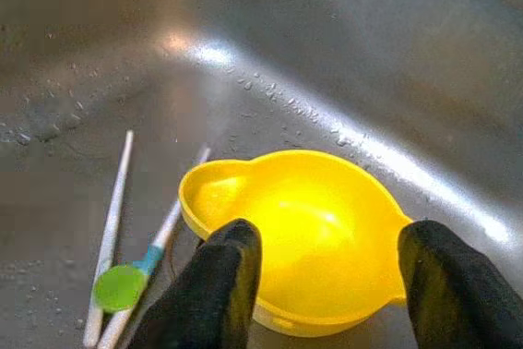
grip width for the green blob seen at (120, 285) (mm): 24
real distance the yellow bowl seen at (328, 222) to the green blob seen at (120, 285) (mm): 123
